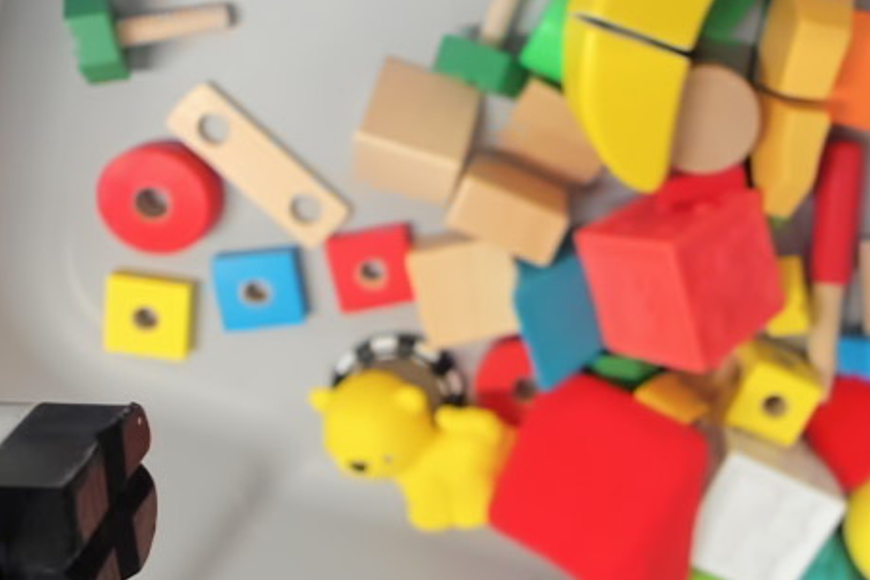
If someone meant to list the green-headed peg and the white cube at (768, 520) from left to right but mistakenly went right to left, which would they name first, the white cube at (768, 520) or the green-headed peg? the white cube
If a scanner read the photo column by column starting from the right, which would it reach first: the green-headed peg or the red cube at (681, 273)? the red cube
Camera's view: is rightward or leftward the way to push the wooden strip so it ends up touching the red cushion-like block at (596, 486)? rightward
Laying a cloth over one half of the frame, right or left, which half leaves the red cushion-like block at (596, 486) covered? right
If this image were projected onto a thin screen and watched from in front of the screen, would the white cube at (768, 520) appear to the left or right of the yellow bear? right
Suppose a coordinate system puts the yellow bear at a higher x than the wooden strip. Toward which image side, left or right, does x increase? right
